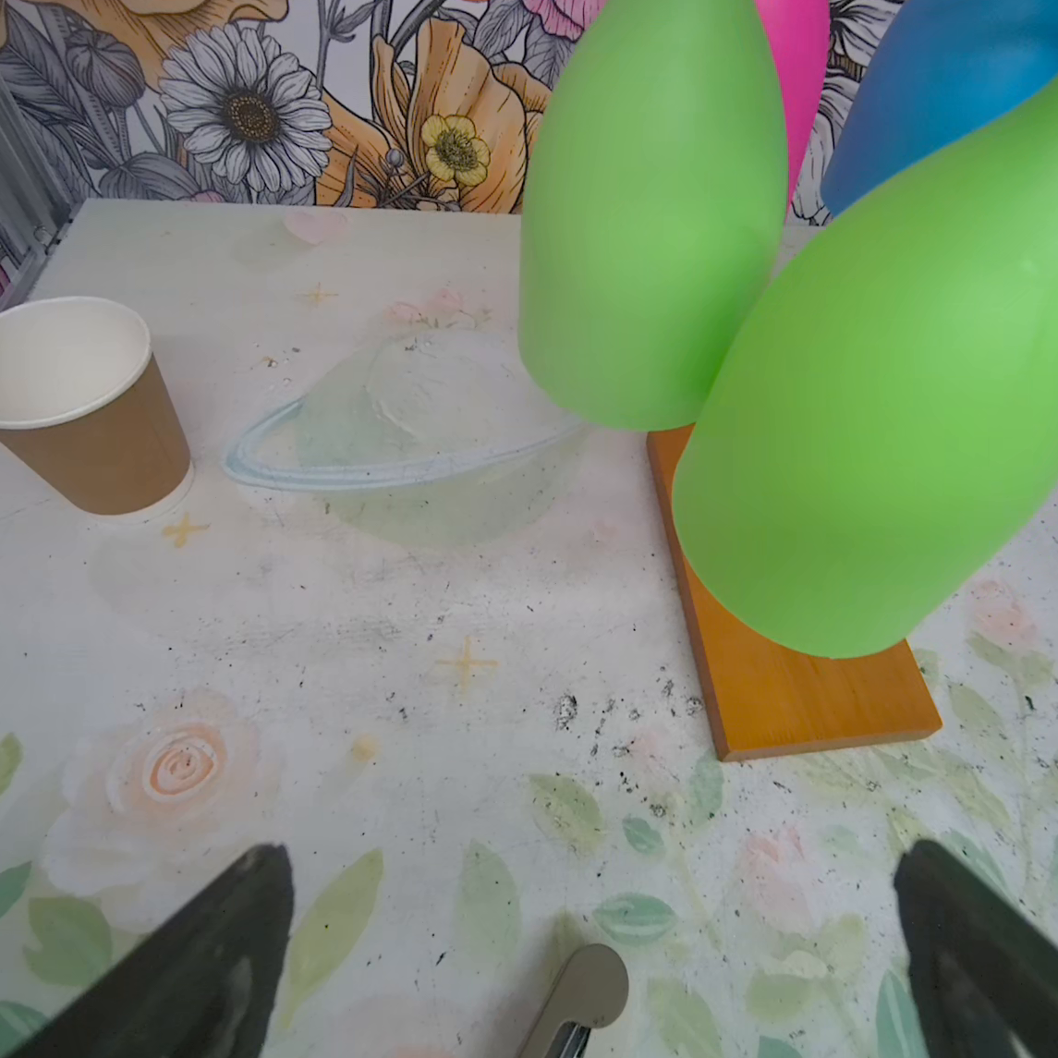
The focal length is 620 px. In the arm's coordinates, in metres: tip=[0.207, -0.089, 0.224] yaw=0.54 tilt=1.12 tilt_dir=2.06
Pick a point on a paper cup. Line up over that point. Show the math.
Paper cup: pixel (49, 376)
Going straight down, the gripper lands at: (534, 984)
Offset right in the picture ≈ -0.278 m
Offset up in the picture ≈ 0.253 m
Picture right, in the arm's axes = (cos(yaw), sin(yaw)) = (cos(0.54), sin(0.54)) = (0.858, 0.514)
Picture up, in the arm's axes = (-sin(yaw), cos(yaw)) = (-0.514, 0.858)
Move = offset right · picture right + offset up · picture up = -0.278 · (0.858, 0.514) + 0.253 · (-0.514, 0.858) = (-0.369, 0.074) m
Goal = tip + move = (0.207, -0.089) + (-0.369, 0.074) = (-0.162, -0.015) m
Length of the move = √((-0.369)² + 0.074²) = 0.376 m
Already lined up (within 0.02 m)? 0.376 ≥ 0.02, so no
